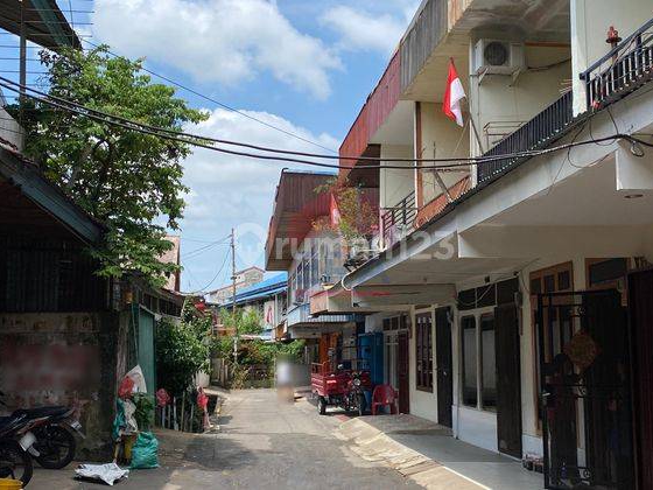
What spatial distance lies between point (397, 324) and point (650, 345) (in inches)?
477

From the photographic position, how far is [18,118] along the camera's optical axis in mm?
12868

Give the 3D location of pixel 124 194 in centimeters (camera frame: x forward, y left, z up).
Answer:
(1345, 360, 90)

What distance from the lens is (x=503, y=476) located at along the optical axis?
9.80 metres

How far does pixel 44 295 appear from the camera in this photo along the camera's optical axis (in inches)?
440

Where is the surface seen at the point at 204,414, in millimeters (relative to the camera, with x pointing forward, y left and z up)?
(17488, 2828, -3941)

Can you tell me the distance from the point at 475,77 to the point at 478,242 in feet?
12.1

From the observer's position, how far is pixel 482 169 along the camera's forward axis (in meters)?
10.1

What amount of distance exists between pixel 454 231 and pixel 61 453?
5.96 metres

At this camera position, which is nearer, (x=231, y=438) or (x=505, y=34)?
(x=505, y=34)

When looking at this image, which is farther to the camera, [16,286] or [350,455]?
[350,455]

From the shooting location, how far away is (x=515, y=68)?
442 inches

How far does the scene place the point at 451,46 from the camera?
1176cm

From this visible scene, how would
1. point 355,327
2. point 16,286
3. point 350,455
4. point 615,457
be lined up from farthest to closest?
point 355,327 > point 350,455 > point 16,286 > point 615,457

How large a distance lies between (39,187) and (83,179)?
220 inches

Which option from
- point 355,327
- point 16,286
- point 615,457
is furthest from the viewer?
point 355,327

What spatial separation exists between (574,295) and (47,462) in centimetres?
710

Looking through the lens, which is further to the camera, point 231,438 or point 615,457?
point 231,438

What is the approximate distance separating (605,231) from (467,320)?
19.1ft

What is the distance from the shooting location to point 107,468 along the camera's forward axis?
32.4 ft

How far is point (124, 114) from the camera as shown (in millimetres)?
12278

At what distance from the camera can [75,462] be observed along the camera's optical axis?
10.6 m

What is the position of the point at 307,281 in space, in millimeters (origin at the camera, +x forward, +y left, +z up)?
(29711, 758, -1454)
